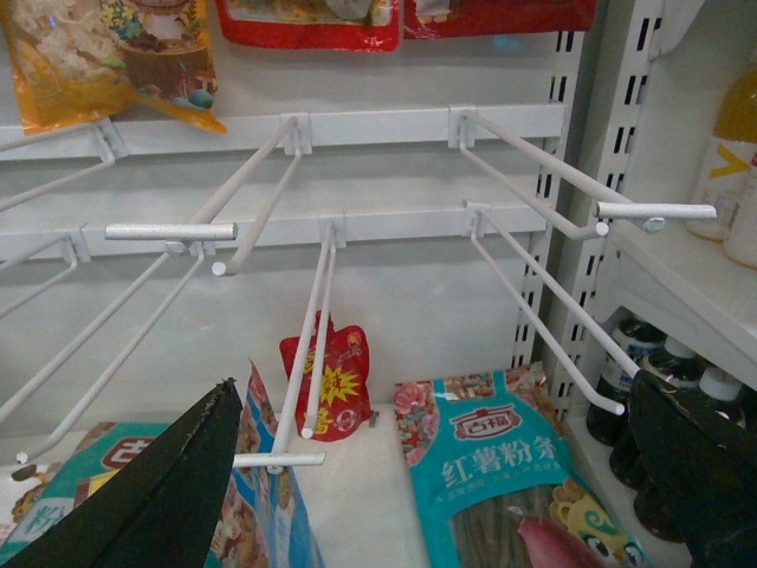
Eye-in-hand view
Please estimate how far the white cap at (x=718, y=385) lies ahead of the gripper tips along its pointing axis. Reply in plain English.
The gripper's remaining advance to be level with the white cap at (x=718, y=385) is 253 millimeters.
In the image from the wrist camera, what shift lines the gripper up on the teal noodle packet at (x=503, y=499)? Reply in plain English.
Depth aside, aligning with the teal noodle packet at (x=503, y=499) needs a move of 102 millimeters right and 333 millimeters down.
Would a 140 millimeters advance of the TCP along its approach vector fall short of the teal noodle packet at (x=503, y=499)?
yep
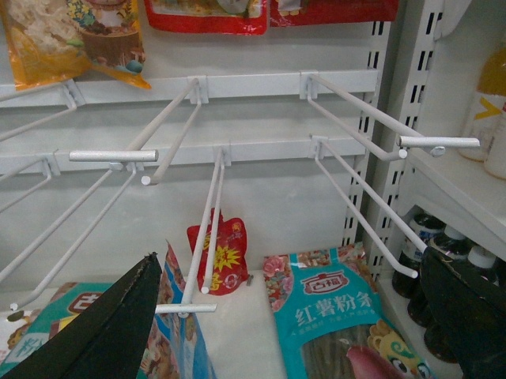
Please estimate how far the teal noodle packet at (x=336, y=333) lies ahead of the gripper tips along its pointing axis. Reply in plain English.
The gripper's remaining advance to be level with the teal noodle packet at (x=336, y=333) is 217 millimeters.
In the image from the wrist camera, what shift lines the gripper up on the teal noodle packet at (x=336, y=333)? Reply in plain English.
Depth aside, aligning with the teal noodle packet at (x=336, y=333) needs a move of 102 millimeters right and 332 millimeters down.
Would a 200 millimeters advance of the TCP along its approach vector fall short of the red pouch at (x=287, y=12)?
yep
